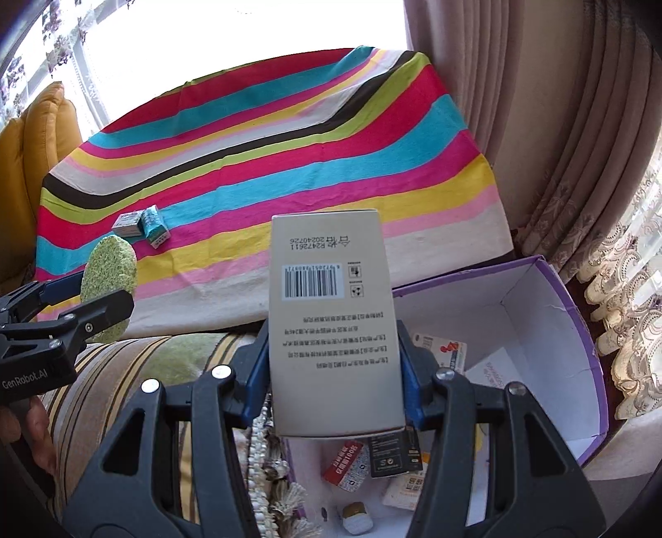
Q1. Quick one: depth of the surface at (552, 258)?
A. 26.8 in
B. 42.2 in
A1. A. 26.8 in

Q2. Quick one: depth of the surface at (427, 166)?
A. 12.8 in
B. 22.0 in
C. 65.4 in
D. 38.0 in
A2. A. 12.8 in

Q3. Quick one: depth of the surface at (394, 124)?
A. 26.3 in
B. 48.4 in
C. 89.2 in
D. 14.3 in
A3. D. 14.3 in

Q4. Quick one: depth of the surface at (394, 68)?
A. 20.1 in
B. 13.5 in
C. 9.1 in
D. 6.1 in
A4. B. 13.5 in

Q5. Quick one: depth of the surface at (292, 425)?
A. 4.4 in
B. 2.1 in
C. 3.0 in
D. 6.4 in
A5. C. 3.0 in

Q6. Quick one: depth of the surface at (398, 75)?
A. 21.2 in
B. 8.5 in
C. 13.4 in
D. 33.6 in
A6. C. 13.4 in

